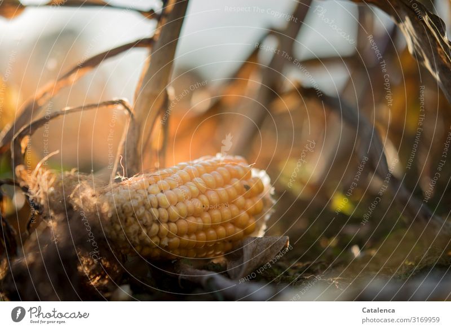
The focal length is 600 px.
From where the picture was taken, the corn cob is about 31 centimetres away.
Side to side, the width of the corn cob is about 5 centimetres.
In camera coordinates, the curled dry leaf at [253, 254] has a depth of 32 centimetres.
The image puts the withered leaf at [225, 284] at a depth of 32 centimetres.
